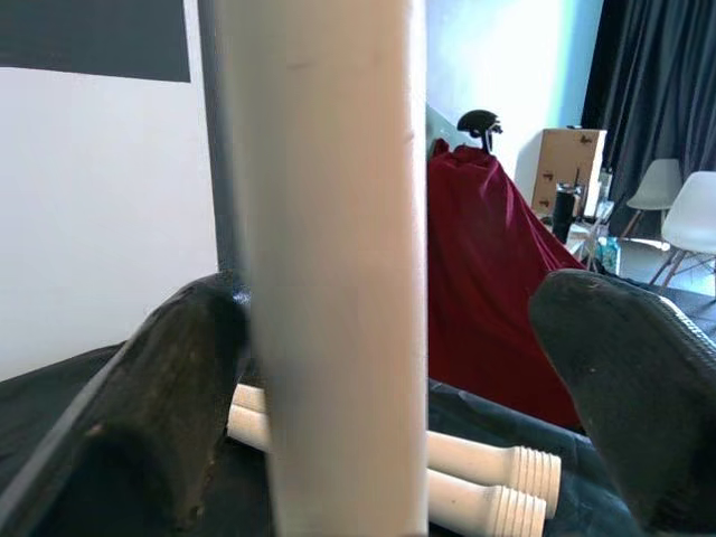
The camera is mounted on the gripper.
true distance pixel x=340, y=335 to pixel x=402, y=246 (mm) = 17
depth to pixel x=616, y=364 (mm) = 71
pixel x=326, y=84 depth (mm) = 62
